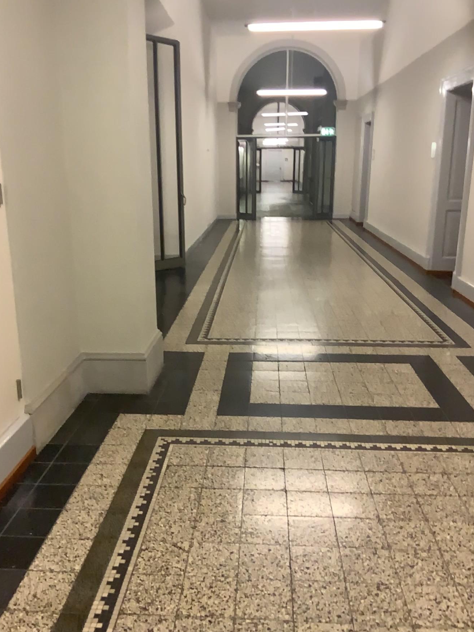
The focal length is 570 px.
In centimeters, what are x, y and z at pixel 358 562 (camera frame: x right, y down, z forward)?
(47, 96, 226)

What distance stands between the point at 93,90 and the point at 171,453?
2188mm

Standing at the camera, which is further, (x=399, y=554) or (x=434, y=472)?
(x=434, y=472)

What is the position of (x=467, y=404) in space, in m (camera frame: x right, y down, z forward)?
(1.47, 0.57, 3.70)

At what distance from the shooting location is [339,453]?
10.2 feet

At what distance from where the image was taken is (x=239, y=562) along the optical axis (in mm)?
2262

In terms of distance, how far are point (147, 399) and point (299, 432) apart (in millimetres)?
1062

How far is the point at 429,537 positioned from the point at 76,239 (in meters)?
2.63

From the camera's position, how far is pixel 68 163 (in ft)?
11.6

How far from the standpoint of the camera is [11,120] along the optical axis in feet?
8.86

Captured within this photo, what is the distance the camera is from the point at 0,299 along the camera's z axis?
2727mm

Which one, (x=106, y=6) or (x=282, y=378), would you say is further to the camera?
(x=282, y=378)

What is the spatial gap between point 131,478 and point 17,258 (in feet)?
3.98

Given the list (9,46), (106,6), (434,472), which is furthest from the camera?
(106,6)

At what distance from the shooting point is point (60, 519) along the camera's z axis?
2.51 metres

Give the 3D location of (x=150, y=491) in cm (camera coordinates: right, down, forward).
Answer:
(-41, 83, 273)

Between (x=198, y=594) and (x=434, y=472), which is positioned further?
(x=434, y=472)

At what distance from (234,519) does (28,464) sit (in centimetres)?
113

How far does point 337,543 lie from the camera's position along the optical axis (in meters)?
2.38

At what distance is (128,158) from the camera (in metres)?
3.51

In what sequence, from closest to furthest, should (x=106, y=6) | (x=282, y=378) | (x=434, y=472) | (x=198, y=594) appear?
(x=198, y=594) < (x=434, y=472) < (x=106, y=6) < (x=282, y=378)

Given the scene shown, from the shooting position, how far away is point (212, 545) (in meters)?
2.35

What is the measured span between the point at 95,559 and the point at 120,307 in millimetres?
1835
